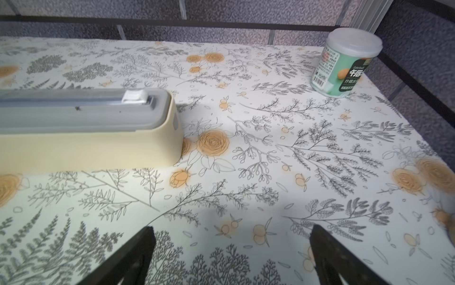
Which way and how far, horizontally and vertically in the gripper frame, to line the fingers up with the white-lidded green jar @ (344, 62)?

Right 15.9 centimeters / up 8.4 centimeters.

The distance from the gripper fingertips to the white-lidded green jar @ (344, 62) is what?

About 25.9 centimeters.

